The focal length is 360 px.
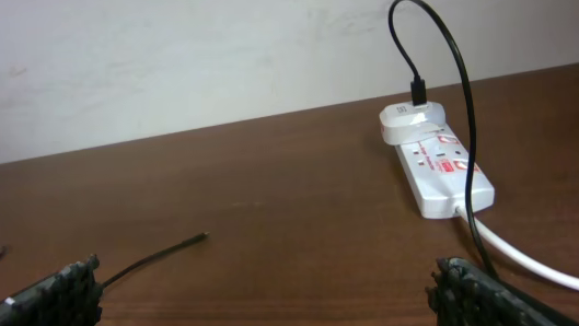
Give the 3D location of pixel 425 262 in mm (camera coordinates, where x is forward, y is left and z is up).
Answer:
(304, -112, -82)

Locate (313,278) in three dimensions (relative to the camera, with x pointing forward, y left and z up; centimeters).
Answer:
(31.2, -2.0, -10.0)

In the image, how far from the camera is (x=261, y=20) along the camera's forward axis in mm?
549

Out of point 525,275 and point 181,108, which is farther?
point 181,108

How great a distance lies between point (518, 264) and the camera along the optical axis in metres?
0.286

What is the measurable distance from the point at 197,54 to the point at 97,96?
0.701ft

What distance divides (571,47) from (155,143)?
0.685 metres

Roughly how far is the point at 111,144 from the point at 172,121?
141 mm

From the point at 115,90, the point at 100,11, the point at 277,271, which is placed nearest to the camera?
the point at 277,271

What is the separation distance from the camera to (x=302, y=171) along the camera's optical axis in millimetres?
460

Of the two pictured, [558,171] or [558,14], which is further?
[558,14]

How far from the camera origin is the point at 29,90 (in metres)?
0.629

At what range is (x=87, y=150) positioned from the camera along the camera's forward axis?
2.234 feet

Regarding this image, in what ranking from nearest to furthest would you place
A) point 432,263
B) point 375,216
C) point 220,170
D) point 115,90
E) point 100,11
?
point 432,263 → point 375,216 → point 220,170 → point 100,11 → point 115,90

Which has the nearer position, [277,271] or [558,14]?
[277,271]

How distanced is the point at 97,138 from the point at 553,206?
0.708 meters

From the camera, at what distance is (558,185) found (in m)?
0.350

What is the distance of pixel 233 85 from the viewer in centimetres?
60.7

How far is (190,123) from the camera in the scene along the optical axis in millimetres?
648

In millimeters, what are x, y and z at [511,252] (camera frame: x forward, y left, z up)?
(274, -164, -66)

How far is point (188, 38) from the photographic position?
56.7 centimetres

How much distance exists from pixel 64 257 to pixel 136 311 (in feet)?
0.514
